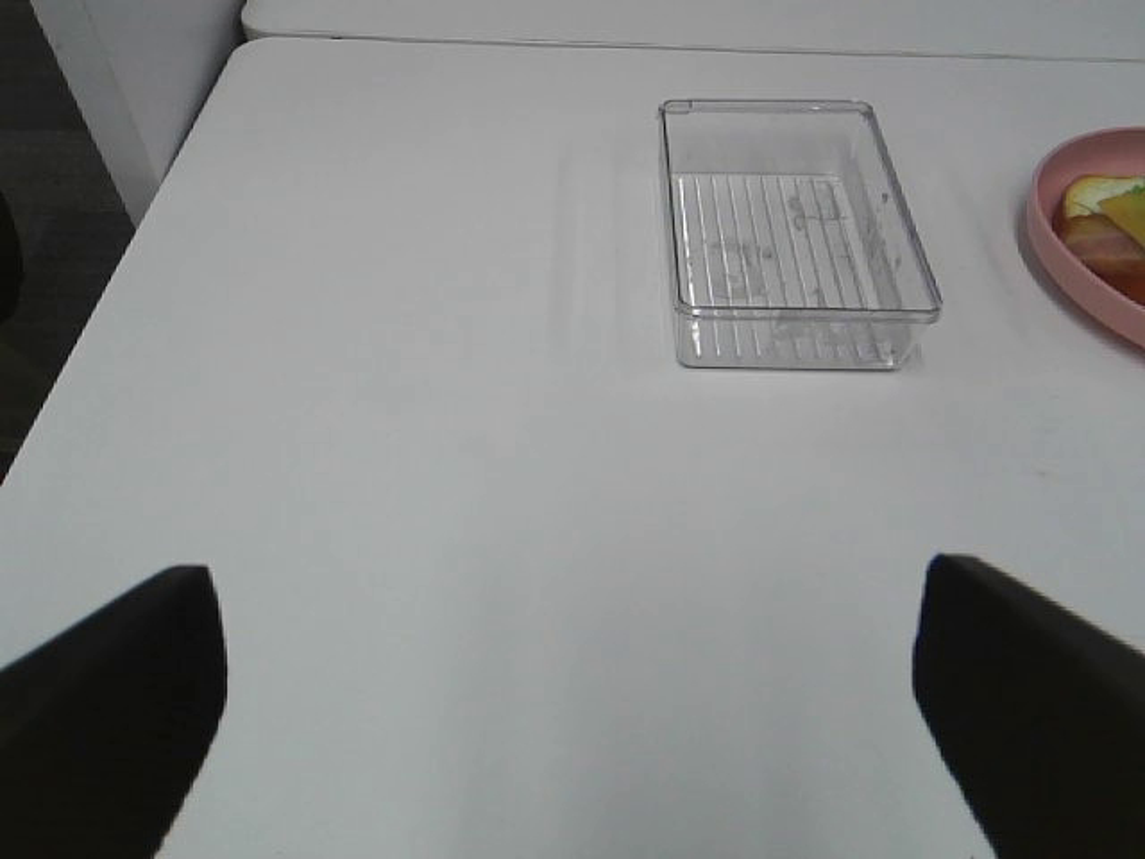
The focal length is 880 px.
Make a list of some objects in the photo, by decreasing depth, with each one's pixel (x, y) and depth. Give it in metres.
pink bowl: [1108, 151], 0.577 m
yellow and brown food: [1101, 219], 0.520 m

